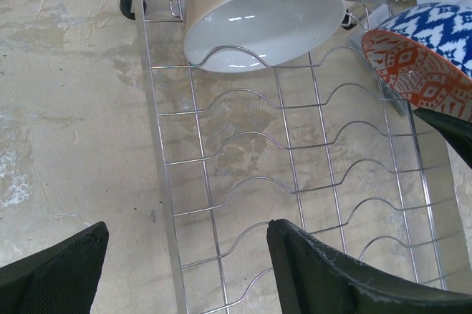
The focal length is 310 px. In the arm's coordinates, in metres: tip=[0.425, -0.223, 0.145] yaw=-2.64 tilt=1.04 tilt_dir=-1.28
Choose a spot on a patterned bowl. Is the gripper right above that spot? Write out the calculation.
Patterned bowl: pixel (435, 50)
Where the gripper would land: (149, 227)
Error right in the picture ≈ 0.154 m
Error up in the picture ≈ 0.112 m
Picture right, in the arm's axes = (cos(yaw), sin(yaw)) = (cos(-2.64), sin(-2.64)) = (-0.877, -0.481)
Picture up, in the arm's axes = (-sin(yaw), cos(yaw)) = (0.481, -0.877)
Move = error right × picture right + error up × picture up = 0.154 × (-0.877, -0.481) + 0.112 × (0.481, -0.877) = (-0.081, -0.172) m
Target = tip + move = (0.425, -0.223) + (-0.081, -0.172) = (0.344, -0.395) m
Length of the move = √((-0.081)² + (-0.172)²) = 0.190 m
Lined up (within 0.02 m)? 0.190 ≥ 0.02, so no
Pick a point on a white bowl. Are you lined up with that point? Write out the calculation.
White bowl: pixel (279, 28)
Where the gripper would land: (149, 227)
Error right in the picture ≈ 0.095 m
Error up in the picture ≈ 0.170 m
Picture right, in the arm's axes = (cos(yaw), sin(yaw)) = (cos(-2.64), sin(-2.64)) = (-0.877, -0.481)
Picture up, in the arm's axes = (-sin(yaw), cos(yaw)) = (0.481, -0.877)
Move = error right × picture right + error up × picture up = 0.095 × (-0.877, -0.481) + 0.170 × (0.481, -0.877) = (-0.002, -0.195) m
Target = tip + move = (0.425, -0.223) + (-0.002, -0.195) = (0.423, -0.418) m
Length of the move = √((-0.002)² + (-0.195)²) = 0.195 m
Lined up (within 0.02 m)? 0.195 ≥ 0.02, so no
